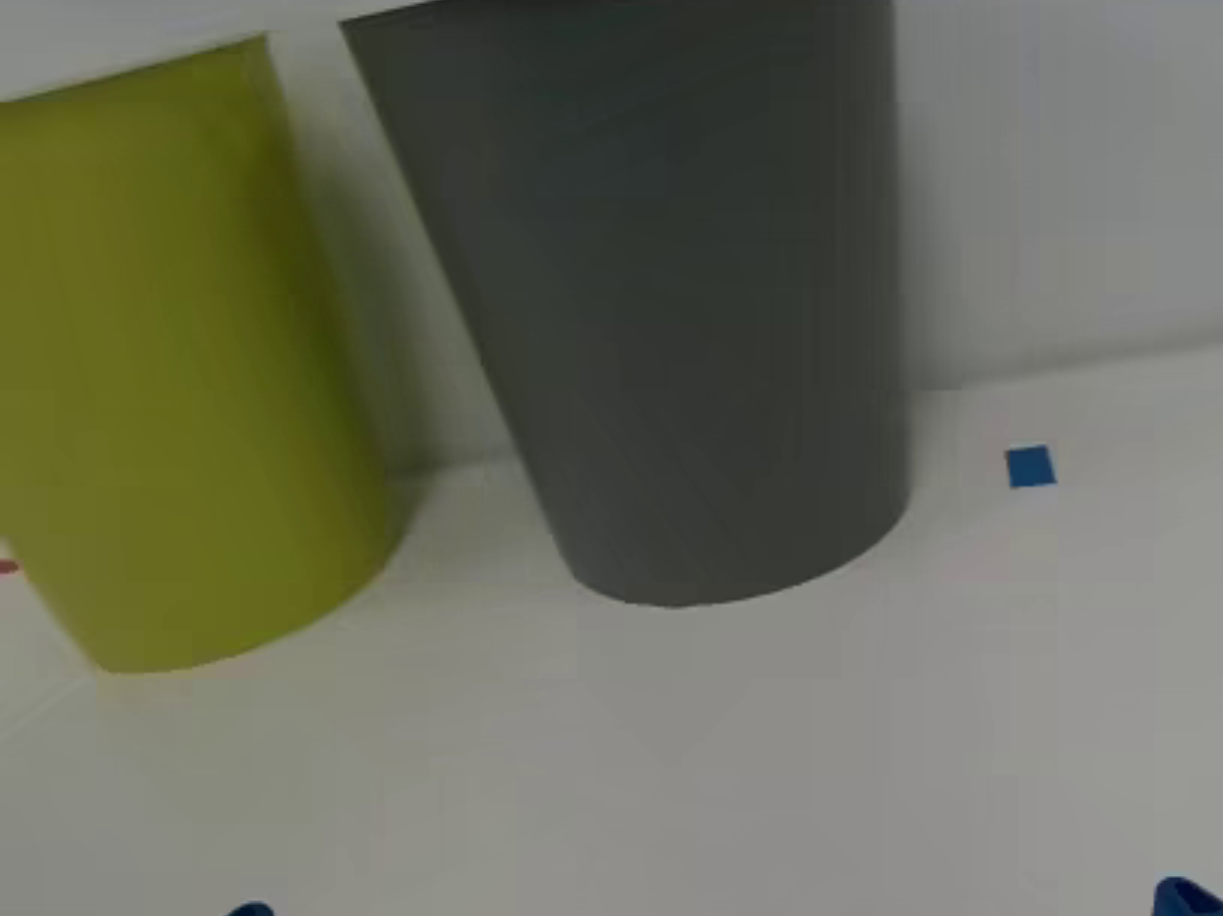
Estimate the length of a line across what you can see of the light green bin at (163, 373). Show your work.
Actual size ≈ 23.1 cm
Opposite edges: (89, 82), (236, 655)
Apparent size = sqrt((236 - 89)^2 + (655 - 82)^2) = 592 px
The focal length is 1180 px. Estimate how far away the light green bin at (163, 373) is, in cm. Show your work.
Depth = focal length * actual size / apparent size = 1180 * 23.1 / 592 = 46.0 cm
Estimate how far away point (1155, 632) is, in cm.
39.5
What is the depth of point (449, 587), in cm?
52.6
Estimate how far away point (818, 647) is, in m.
0.43
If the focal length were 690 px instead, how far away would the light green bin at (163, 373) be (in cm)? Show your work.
Depth = focal length * actual size / apparent size = 690 * 23.1 / 592 = 26.9 cm
